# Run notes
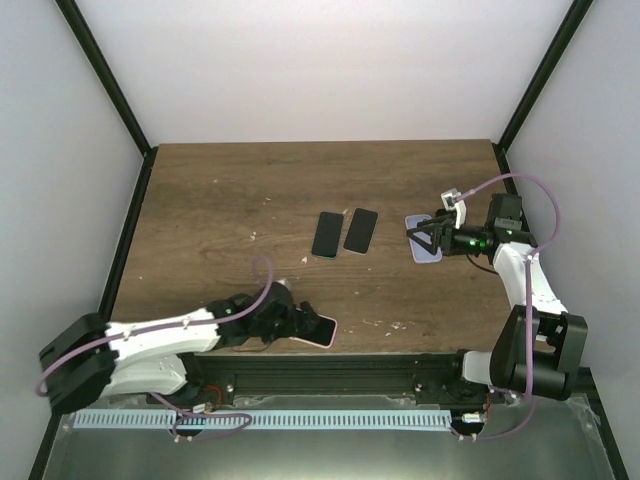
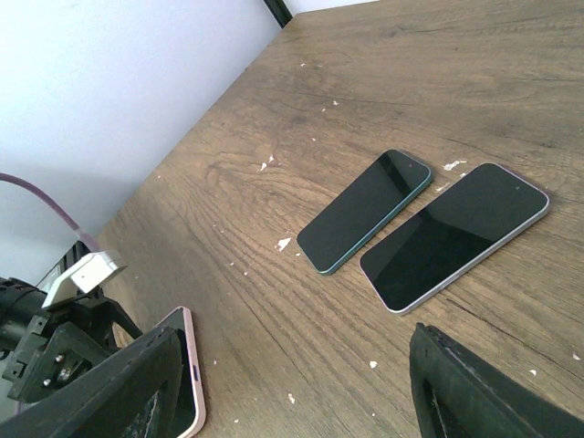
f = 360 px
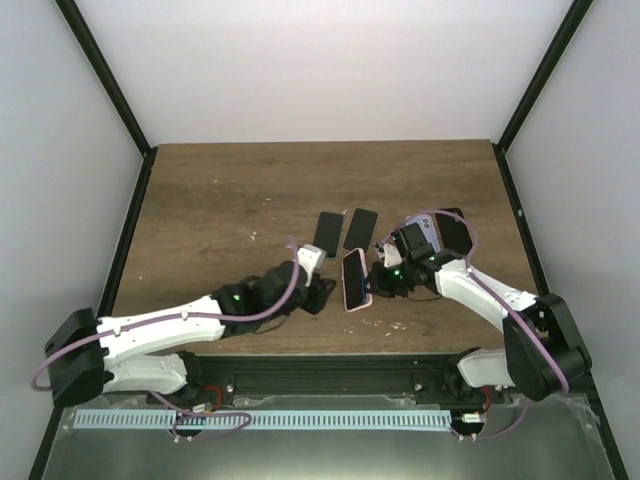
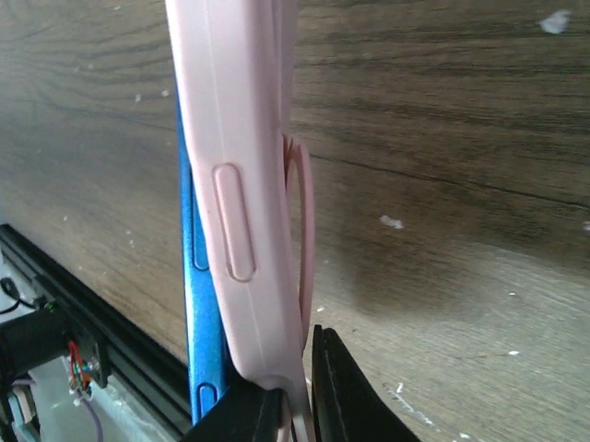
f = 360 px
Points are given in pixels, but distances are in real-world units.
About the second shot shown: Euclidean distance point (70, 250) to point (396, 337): 0.793 meters
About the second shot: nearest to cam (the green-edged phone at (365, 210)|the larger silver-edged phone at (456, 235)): The larger silver-edged phone
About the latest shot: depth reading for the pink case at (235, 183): 0.051 meters
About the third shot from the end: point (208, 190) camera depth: 0.594 meters
